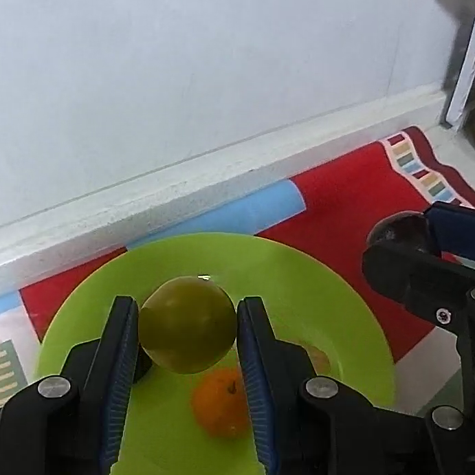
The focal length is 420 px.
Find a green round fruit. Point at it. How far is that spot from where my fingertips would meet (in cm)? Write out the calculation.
Where the fingertips would meet: pixel (186, 310), depth ≈ 13.1 cm
Green round fruit: pixel (190, 319), depth ≈ 10.9 cm
Ahead = object depth - fingertip depth = 10.9 - 13.1 = -2.2 cm
Right of the fingertips ≈ 0.1 cm
Down from the fingertips ≈ -0.4 cm
Distance = √(ahead² + right² + down²) = √((-2.2)² + 0.1² + (-0.4)²) = 2.2 cm
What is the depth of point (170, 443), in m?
0.210
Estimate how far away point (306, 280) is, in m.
0.282
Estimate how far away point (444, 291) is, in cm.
9.8
